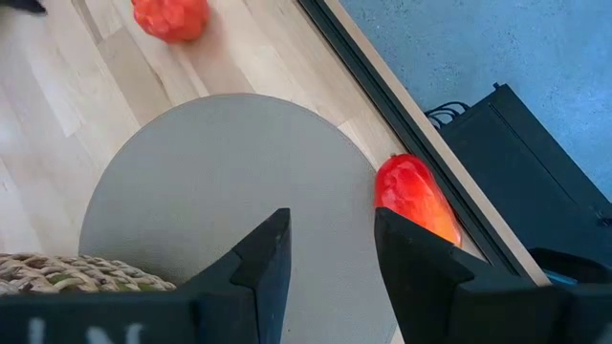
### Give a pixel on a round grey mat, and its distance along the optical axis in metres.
(229, 182), 0.347 metres

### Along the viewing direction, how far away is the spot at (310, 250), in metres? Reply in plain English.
It's 0.325 metres away.

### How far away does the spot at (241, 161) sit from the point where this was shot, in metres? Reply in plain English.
Maybe 0.347 metres.

